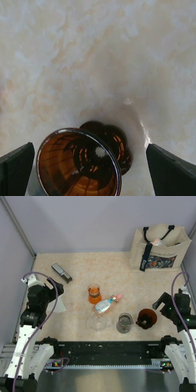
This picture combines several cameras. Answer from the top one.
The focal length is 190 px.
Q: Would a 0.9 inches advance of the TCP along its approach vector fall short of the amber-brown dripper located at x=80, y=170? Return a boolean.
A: True
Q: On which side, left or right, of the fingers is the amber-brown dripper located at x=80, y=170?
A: left
